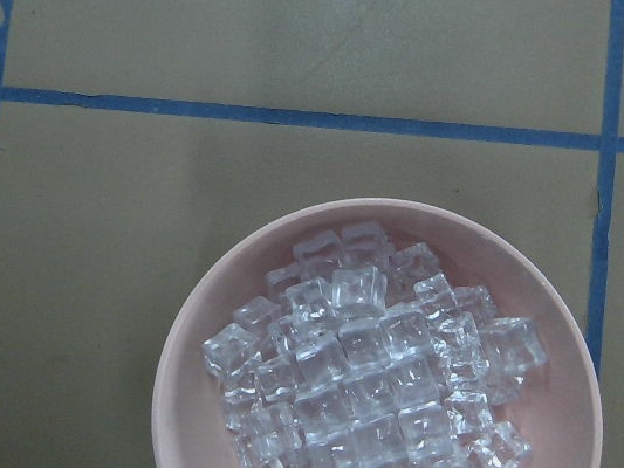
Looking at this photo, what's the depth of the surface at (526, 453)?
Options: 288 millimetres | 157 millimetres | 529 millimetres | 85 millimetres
288 millimetres
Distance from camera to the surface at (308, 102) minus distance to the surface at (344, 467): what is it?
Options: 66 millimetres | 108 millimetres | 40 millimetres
66 millimetres
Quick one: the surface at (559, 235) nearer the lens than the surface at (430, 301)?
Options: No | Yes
No
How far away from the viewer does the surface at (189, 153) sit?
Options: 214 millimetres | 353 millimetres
353 millimetres
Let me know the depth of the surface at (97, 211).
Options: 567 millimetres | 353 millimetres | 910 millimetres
353 millimetres
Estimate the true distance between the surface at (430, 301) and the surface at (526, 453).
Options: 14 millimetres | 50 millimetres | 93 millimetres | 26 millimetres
93 millimetres
